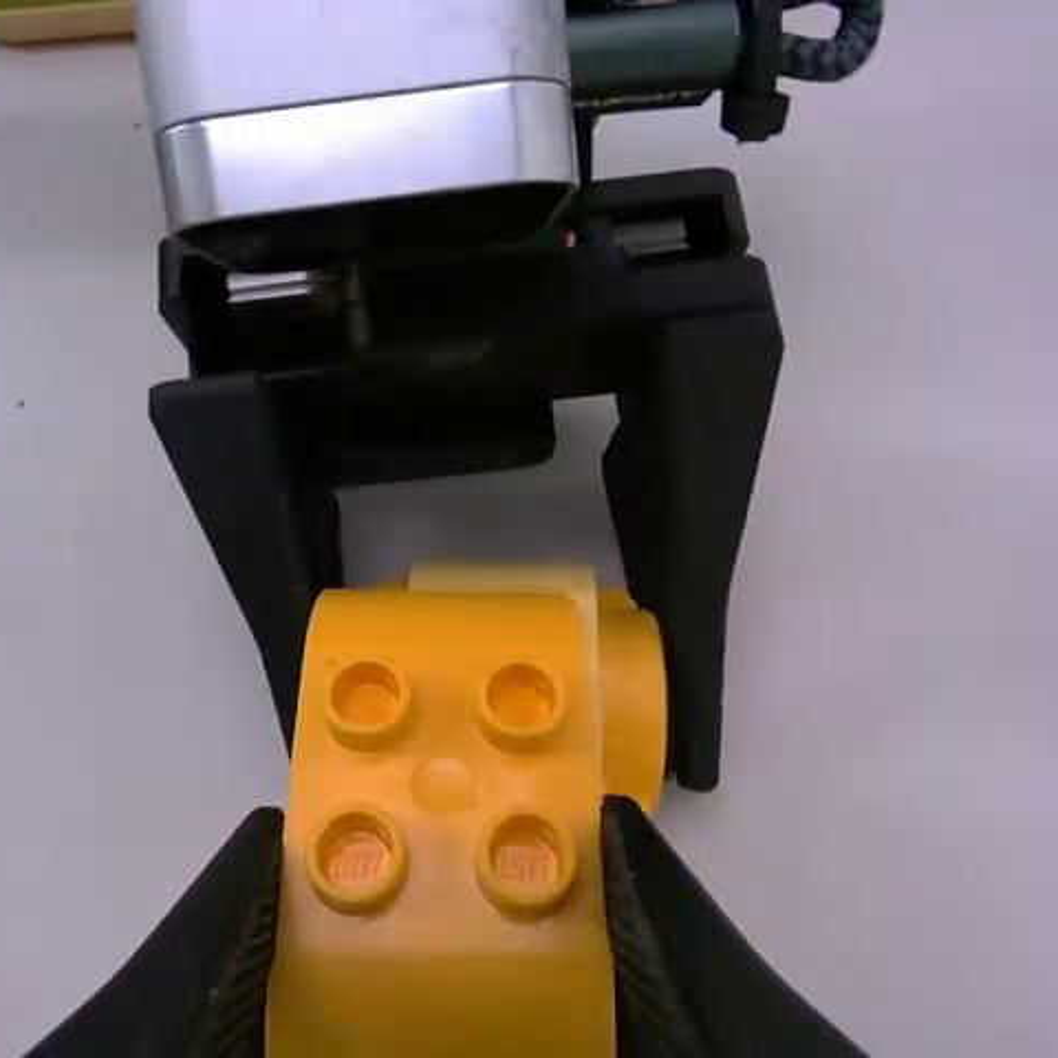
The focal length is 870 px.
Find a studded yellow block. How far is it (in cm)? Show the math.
Pixel: (470, 699)
Edges: (290, 801), (595, 831)
Span in the image = √((595 - 290)² + (831 - 801)²) = 306 px
Actual span ≈ 3.1 cm
Distance = focal length · actual span / span in the image = 870 · 3.1 / 306 = 8.8 cm
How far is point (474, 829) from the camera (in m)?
0.087
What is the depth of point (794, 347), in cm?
23.4
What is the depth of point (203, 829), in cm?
16.3
